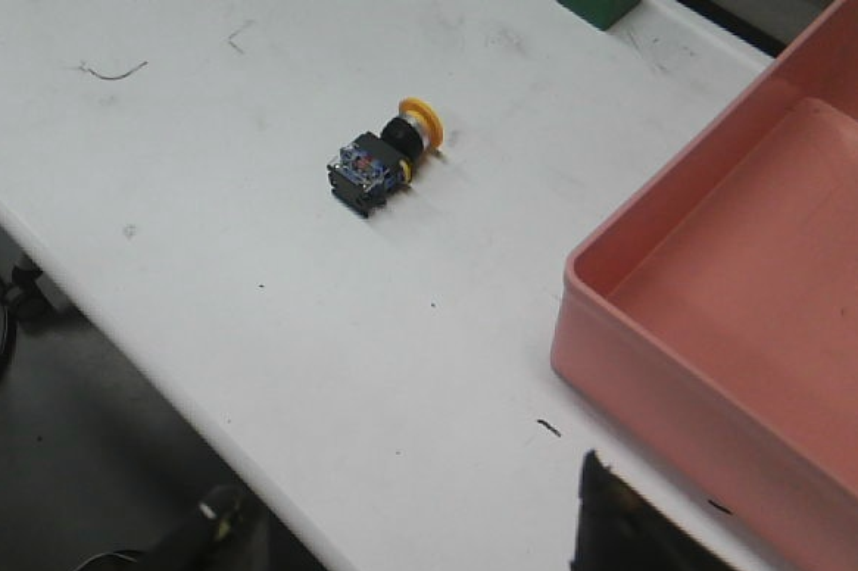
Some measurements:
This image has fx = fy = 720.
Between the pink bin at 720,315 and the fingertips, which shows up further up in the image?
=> the pink bin at 720,315
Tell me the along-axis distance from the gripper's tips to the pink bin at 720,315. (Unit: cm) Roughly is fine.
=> 31
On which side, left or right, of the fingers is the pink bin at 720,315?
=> right
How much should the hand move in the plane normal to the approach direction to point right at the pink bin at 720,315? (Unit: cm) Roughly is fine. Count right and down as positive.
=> 18, 7
